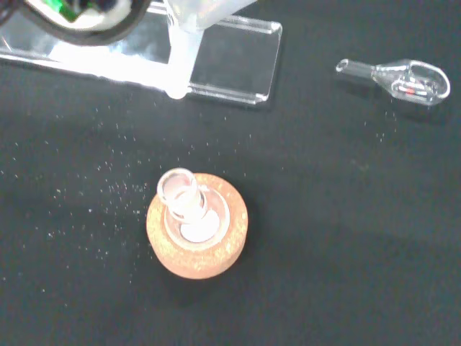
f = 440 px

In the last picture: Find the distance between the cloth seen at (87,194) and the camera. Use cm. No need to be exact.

38

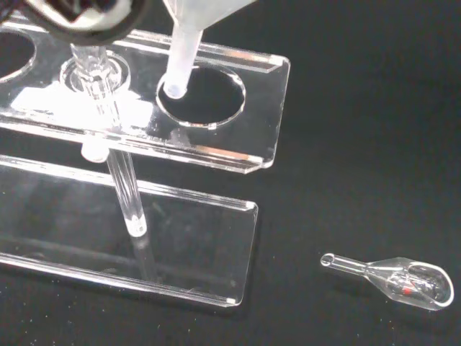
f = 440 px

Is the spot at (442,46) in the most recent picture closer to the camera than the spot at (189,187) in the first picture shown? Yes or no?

No.

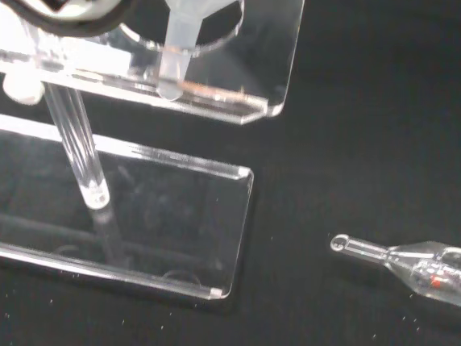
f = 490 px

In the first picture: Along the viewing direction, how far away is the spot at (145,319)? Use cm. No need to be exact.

34

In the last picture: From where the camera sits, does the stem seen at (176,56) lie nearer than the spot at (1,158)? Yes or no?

Yes.

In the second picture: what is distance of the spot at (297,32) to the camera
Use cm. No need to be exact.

54

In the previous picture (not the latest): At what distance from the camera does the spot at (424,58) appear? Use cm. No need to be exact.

52

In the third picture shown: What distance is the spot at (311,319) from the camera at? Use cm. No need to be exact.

31

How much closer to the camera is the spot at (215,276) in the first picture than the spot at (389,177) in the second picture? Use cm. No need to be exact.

8

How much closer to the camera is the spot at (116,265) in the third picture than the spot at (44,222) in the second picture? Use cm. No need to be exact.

7

